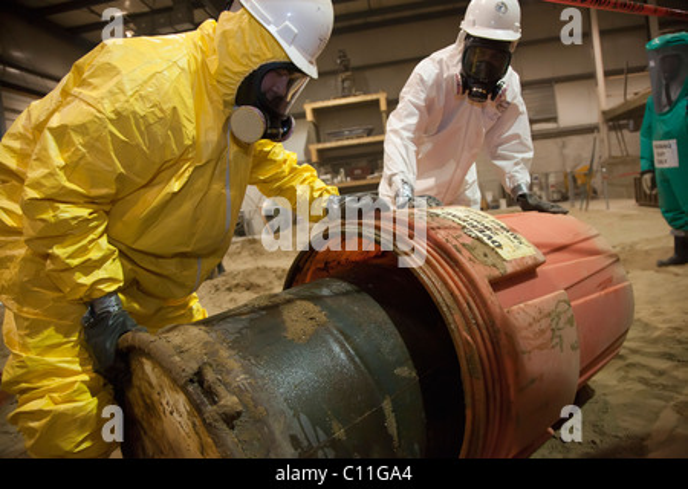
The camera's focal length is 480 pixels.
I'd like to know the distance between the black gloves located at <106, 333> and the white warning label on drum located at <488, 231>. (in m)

0.99 m.

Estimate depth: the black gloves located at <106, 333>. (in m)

1.16 m.

